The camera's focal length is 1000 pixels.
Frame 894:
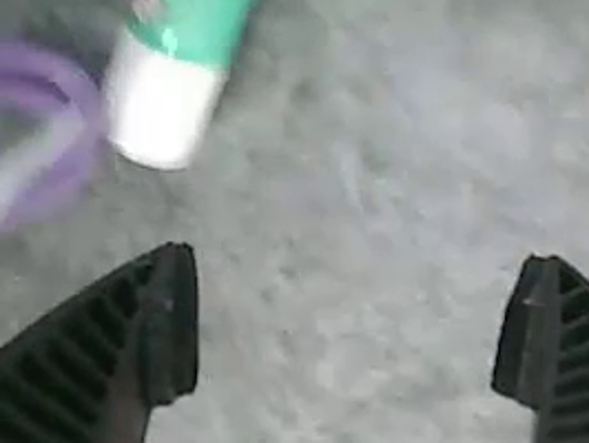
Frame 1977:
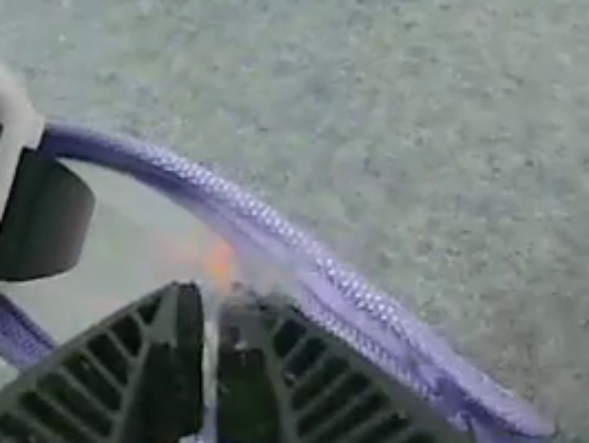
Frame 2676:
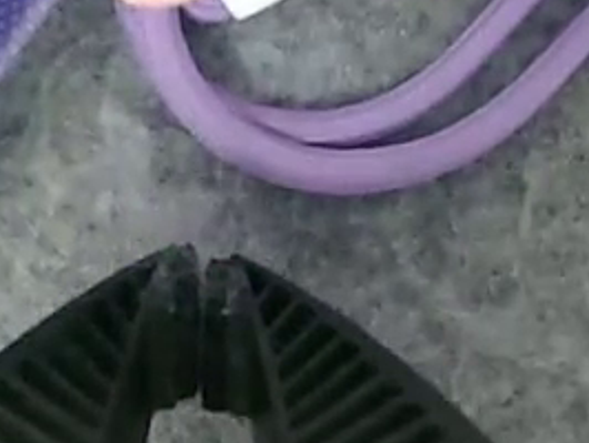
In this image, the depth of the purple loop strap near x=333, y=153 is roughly 5.1 inches.
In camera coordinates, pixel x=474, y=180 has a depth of 5.3 inches.
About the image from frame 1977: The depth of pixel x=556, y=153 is 17.2 inches.
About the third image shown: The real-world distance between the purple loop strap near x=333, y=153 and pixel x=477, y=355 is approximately 1.3 inches.
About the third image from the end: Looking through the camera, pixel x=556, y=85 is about 7.9 inches away.
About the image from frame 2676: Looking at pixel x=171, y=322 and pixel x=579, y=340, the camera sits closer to pixel x=171, y=322.
